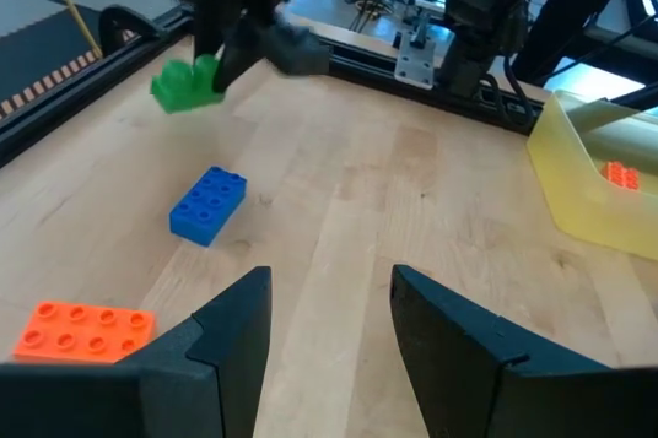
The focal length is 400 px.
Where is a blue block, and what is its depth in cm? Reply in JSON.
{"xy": [208, 204], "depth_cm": 29.2}
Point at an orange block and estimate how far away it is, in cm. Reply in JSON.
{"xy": [82, 333], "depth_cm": 21.1}
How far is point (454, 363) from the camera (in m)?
0.070
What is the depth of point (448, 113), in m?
0.502
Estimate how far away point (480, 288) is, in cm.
30.8
